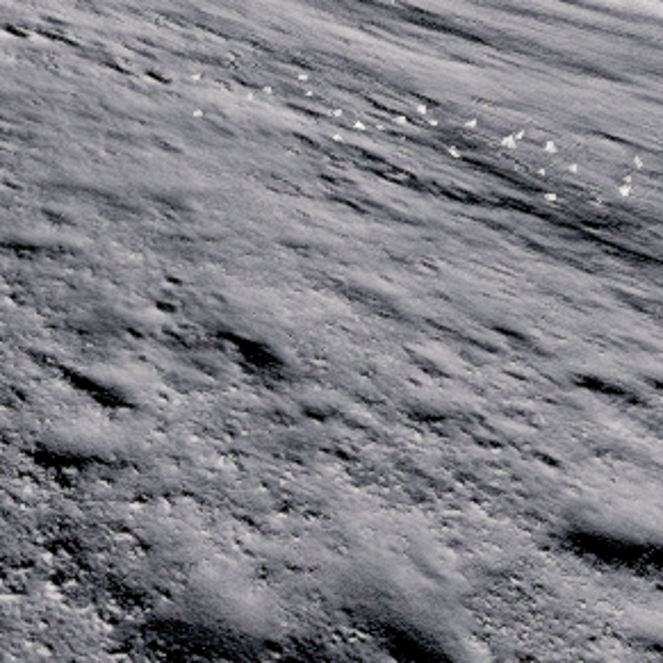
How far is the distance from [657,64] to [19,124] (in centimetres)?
4013

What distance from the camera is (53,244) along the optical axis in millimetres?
9939

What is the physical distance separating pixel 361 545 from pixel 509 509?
1.83 m

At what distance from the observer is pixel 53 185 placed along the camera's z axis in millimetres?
11418

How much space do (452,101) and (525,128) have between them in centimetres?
248

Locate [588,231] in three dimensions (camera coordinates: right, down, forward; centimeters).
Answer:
(544, -219, 1549)

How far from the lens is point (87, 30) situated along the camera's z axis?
19271mm

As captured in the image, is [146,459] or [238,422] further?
[238,422]

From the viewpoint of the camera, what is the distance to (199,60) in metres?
19.5

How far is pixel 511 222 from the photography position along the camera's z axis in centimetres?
1486

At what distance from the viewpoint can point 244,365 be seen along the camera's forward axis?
8702 millimetres

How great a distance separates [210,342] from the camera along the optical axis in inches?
351

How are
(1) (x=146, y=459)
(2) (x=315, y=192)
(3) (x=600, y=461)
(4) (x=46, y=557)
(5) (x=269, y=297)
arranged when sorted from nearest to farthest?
(4) (x=46, y=557), (1) (x=146, y=459), (3) (x=600, y=461), (5) (x=269, y=297), (2) (x=315, y=192)

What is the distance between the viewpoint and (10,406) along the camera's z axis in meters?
7.18

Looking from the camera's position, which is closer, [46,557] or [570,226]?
[46,557]

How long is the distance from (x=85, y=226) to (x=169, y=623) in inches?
259

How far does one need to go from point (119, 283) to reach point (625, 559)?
22.0ft

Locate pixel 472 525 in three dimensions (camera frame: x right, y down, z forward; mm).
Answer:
(1383, 1872, 7475)

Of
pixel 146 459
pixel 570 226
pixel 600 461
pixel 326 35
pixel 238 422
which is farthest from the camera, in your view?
pixel 326 35

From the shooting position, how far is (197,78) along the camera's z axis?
18.0 metres

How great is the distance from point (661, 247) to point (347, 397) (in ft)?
33.4

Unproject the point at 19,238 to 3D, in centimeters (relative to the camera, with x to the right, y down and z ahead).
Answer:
(-433, -132, 988)

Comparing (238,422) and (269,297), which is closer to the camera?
(238,422)
